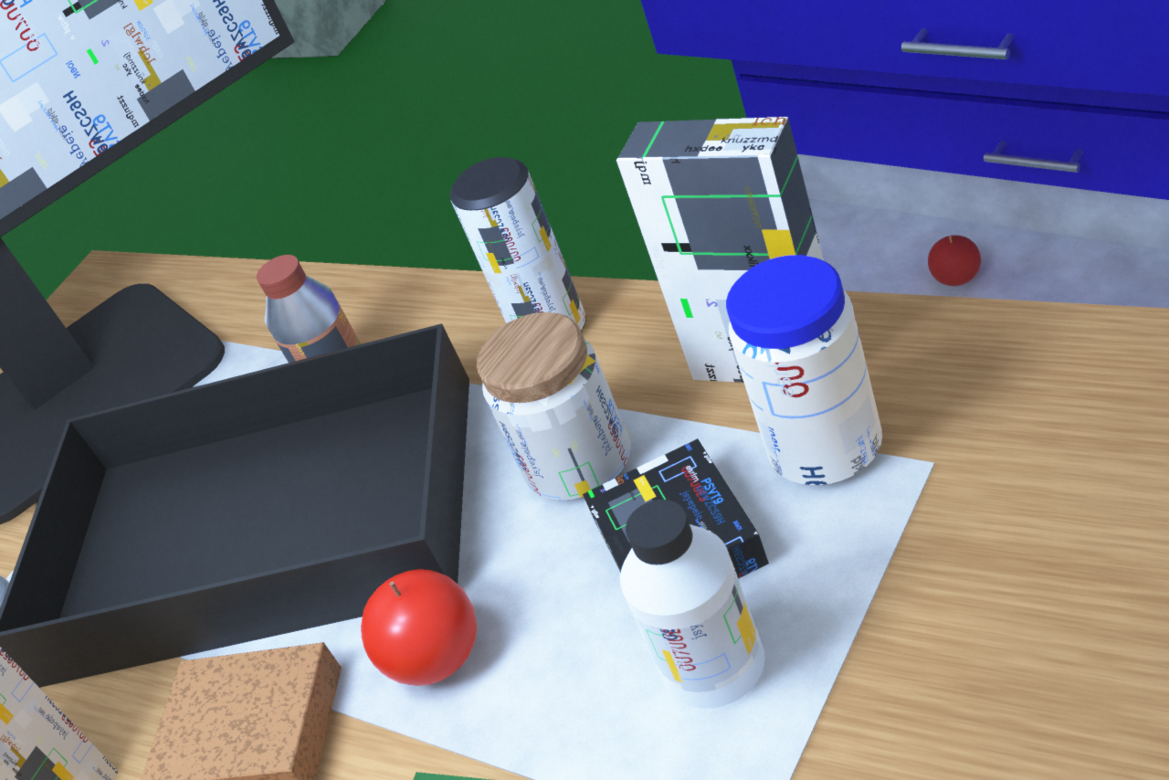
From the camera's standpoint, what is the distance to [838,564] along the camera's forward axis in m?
0.786

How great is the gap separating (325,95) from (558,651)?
249.4 centimetres

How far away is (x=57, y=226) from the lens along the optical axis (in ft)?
10.002

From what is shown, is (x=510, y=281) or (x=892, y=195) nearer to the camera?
(x=510, y=281)

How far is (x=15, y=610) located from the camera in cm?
89.9

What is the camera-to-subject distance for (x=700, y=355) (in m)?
0.909

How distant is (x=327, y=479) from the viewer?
0.962 metres

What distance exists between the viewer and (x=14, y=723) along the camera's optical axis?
2.521 ft

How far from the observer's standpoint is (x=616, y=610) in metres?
0.810

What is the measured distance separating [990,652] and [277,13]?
2.355 ft

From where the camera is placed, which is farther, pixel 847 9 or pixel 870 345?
pixel 847 9

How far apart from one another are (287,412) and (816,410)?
40.3 centimetres

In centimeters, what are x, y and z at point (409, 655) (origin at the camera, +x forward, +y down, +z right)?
(77.5, 14.2, -9.4)

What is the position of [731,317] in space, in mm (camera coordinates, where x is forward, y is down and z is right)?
(768, -39, 79)

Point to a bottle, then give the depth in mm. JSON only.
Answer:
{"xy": [689, 607], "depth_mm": 691}

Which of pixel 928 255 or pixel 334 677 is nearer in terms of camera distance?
pixel 334 677

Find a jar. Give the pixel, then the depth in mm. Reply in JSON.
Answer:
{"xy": [804, 369], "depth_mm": 762}

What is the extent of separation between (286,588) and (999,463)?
1.363 feet

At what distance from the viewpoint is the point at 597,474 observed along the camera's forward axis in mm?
866
